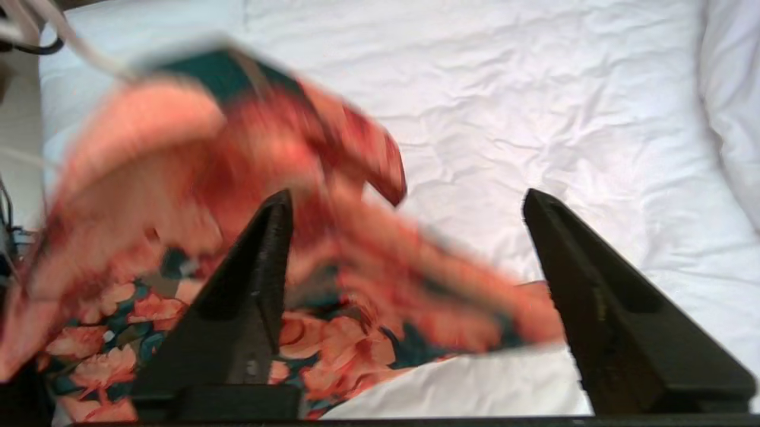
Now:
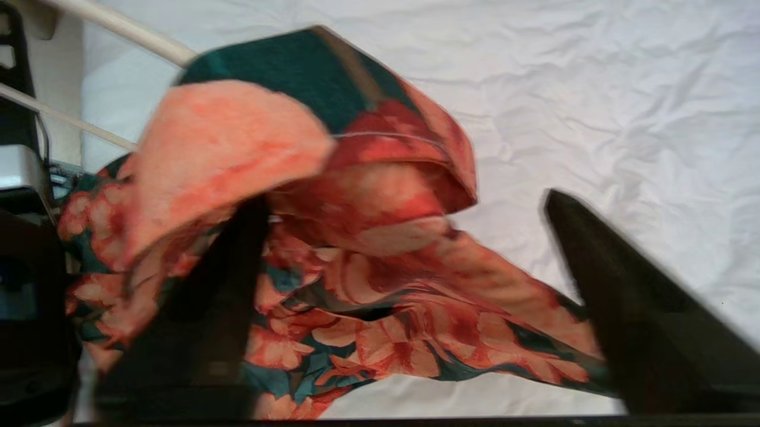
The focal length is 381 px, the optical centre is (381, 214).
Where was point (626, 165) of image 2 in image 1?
[551, 175]
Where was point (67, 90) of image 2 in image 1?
[28, 154]
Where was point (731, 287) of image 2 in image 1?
[653, 271]
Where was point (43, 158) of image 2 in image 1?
[6, 222]
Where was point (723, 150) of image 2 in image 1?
[629, 155]
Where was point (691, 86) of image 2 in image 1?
[596, 104]
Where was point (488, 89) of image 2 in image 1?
[425, 121]
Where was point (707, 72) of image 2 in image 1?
[606, 92]
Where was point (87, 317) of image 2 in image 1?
[61, 372]
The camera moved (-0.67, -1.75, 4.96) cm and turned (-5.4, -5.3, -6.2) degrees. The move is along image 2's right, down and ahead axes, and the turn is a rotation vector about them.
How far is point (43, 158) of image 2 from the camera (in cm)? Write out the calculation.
Match in image 1: (6, 222)
Lens distortion: small
Without the rotation = (6, 222) rotated by (5.4, 5.3, 6.2) degrees = (70, 151)
Disparity in x = 70 - 43 = 27 px
Pixels from centre = 70 - 381 = -311 px
Depth = (focal length * move right - pixels from centre * move ahead) / disparity = (381 * (-0.67) - (-311) * 4.96) / 27 = (-255.27 - (-1542.56)) / 27 = 1287.29 / 27 = 47.7 cm
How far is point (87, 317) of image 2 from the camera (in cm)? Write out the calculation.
Match in image 1: (61, 372)
Lens distortion: small
Without the rotation = (61, 372) rotated by (5.4, 5.3, 6.2) degrees = (113, 292)
Disparity in x = 113 - 87 = 26 px
Pixels from centre = 113 - 381 = -268 px
Depth = (focal length * move right - pixels from centre * move ahead) / disparity = (381 * (-0.67) - (-268) * 4.96) / 26 = (-255.27 - (-1329.28)) / 26 = 1074.01 / 26 = 41.3 cm
